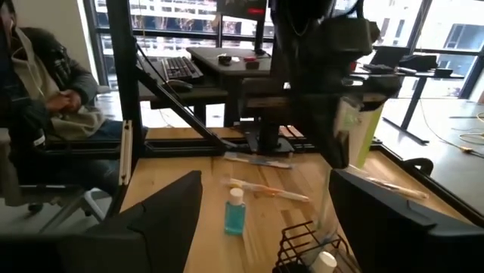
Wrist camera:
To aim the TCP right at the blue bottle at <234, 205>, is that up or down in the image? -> down
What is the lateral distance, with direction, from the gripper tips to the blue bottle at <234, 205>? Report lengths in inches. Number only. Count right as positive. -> -1.2
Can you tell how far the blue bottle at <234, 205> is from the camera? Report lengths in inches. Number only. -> 16.2
